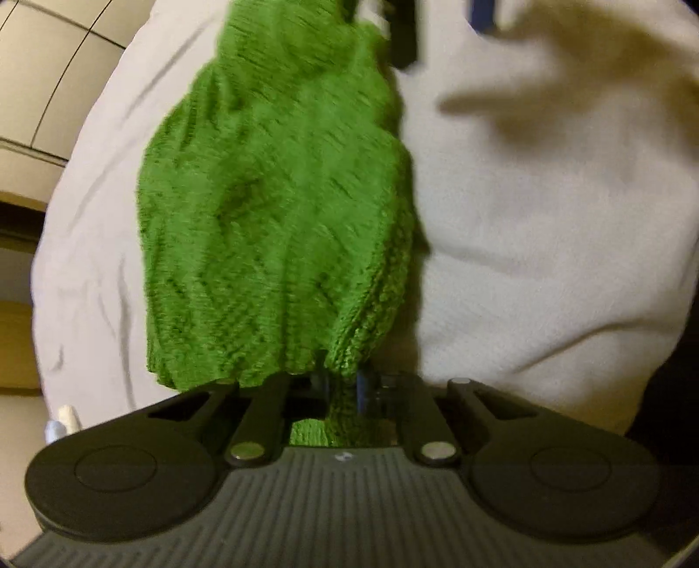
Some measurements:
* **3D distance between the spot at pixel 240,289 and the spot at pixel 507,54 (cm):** 22
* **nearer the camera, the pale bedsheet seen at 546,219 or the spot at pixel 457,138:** pale bedsheet seen at 546,219
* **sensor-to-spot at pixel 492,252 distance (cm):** 15
